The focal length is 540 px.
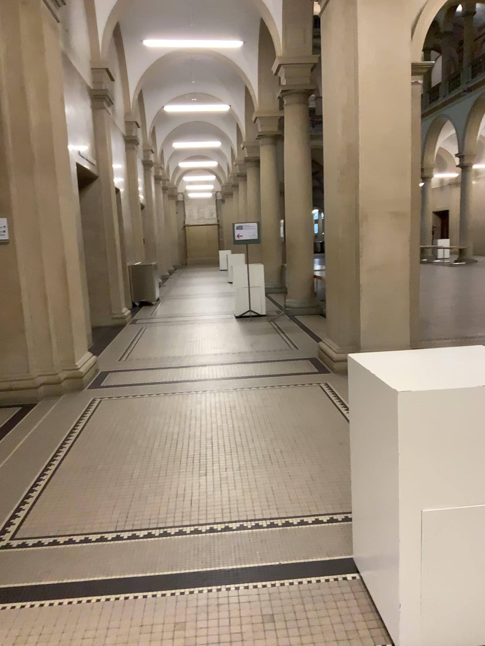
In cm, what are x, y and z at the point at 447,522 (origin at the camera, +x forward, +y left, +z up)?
(185, -70, -69)

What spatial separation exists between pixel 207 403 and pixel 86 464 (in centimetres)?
145

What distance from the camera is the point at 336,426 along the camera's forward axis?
4.30 meters

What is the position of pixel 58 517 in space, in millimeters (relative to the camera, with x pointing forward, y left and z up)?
(3033, 1041, -1103)

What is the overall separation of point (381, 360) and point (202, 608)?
1260 mm

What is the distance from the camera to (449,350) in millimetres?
2293

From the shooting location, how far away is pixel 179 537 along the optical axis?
2768 millimetres

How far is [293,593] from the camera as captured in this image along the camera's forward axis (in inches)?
90.4

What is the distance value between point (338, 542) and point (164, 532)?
898 millimetres

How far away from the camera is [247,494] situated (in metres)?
3.19

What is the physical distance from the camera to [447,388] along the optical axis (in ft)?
5.86

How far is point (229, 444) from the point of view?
13.1 ft

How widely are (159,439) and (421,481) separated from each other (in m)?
2.67

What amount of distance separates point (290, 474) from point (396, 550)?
1607 mm

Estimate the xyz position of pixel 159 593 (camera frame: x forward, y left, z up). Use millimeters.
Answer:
(2344, 366, -1182)

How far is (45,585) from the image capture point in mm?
2434

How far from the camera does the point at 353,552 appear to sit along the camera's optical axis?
7.78ft
